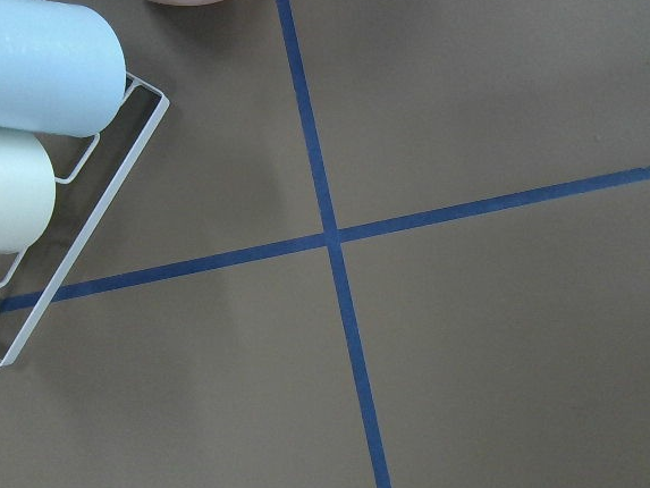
can see the rack: Yes.
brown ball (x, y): Brown ball not found.
point (x=525, y=330) depth: 37.9 centimetres.
distance from camera to point (x=488, y=219): 38.7 centimetres.
